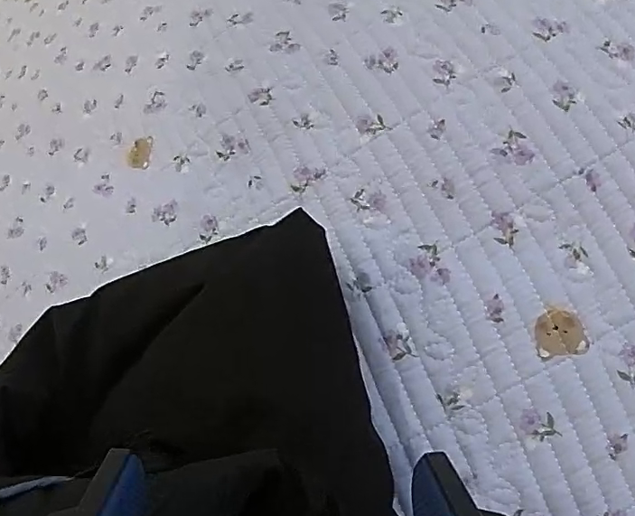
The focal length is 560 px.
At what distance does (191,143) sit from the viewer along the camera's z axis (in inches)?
12.31

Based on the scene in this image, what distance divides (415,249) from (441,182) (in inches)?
1.32

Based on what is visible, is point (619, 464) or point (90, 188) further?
point (90, 188)

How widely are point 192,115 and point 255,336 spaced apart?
16.4cm

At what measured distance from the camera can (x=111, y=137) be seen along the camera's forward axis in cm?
34.5

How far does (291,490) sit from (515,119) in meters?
0.185

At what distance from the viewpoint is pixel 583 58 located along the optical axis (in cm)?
23.5

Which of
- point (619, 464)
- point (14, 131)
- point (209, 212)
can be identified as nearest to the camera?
point (619, 464)

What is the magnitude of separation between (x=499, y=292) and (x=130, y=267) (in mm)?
199

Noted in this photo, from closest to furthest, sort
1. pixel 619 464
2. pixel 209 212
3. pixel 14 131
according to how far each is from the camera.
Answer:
pixel 619 464 < pixel 209 212 < pixel 14 131

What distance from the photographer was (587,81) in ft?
0.759

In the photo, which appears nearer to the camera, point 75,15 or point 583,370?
point 583,370

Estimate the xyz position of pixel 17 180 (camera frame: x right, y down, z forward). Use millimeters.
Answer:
(-228, -65, 381)

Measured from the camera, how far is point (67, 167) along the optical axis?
0.357m

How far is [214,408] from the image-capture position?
207mm

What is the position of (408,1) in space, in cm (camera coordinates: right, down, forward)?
(5.1, -14.3, 28.2)

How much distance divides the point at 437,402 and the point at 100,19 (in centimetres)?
38.5

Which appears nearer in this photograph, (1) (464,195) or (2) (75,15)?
(1) (464,195)

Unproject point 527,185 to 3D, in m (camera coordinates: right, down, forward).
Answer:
(0.091, -0.033, 0.229)

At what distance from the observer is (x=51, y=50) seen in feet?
1.377

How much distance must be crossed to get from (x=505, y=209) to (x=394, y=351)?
78 mm

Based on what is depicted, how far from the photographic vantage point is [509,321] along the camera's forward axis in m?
0.216

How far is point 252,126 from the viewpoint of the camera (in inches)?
11.73
